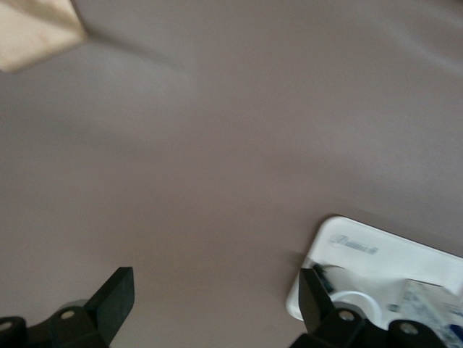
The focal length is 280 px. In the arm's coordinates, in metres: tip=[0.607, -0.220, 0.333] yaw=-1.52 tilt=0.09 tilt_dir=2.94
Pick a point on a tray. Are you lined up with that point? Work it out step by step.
Tray: at (375, 250)
Where the gripper would land: (232, 178)
Error right in the picture ~ 0.261 m
Error up in the picture ~ -0.138 m
Picture right, in the arm's axes = (cos(yaw), sin(yaw)) = (cos(-1.52), sin(-1.52)) = (0.051, -0.999)
Picture up, in the arm's axes = (-sin(yaw), cos(yaw)) = (0.999, 0.051)
Move = error right * picture right + error up * picture up = 0.261 * (0.051, -0.999) + (-0.138) * (0.999, 0.051) = (-0.125, -0.268) m
Goal = tip + move = (0.607, -0.220) + (-0.125, -0.268) = (0.482, -0.488) m
Distance to move = sqrt((-0.125)**2 + (-0.268)**2) = 0.296 m
Lined up (within 0.02 m)? 0.296 >= 0.02, so no
